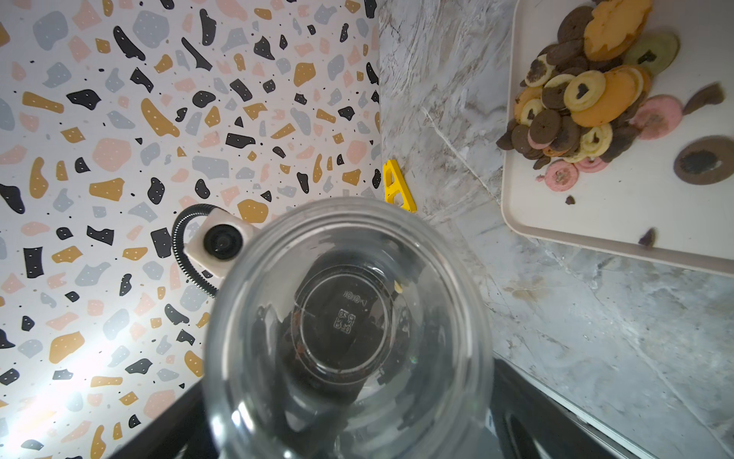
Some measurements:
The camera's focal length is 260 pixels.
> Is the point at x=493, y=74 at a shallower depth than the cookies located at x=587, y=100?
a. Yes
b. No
b
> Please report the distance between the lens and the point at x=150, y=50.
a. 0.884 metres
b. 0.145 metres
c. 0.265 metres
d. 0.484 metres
d
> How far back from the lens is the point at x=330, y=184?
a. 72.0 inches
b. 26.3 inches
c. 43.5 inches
b
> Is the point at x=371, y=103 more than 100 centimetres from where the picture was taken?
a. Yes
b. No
b
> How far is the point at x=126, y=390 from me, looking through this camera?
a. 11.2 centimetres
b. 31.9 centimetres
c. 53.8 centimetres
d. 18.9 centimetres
c
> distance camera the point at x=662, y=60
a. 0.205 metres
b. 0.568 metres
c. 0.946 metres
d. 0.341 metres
a
